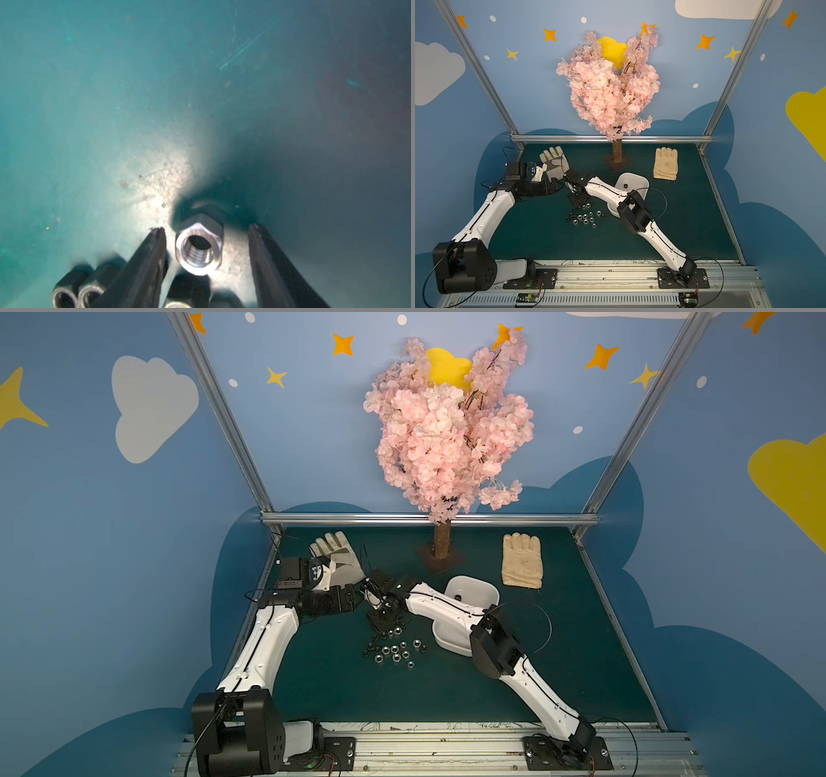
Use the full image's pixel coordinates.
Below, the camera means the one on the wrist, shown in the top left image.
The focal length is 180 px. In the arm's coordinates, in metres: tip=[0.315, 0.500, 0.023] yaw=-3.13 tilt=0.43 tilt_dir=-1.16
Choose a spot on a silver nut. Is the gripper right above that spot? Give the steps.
Silver nut: at (199, 248)
Spot straight below the gripper: (210, 247)
Gap right in the image ≈ -0.006 m
Gap up in the image ≈ -0.003 m
Image right, in the arm's axes = (cos(yaw), sin(yaw)) = (cos(-3.13), sin(-3.13)) = (-1.000, -0.012)
Image up, in the arm's axes = (-sin(yaw), cos(yaw)) = (0.012, -1.000)
Move = gap right · image right + gap up · image up = -0.006 · (-1.000, -0.012) + (-0.003) · (0.012, -1.000) = (0.006, 0.003) m
New position = tip + move = (0.315, 0.500) + (0.006, 0.003) = (0.321, 0.503) m
Length of the move = √(0.006² + 0.003²) = 0.007 m
Lined up (within 0.02 m)? 0.007 < 0.02, so yes
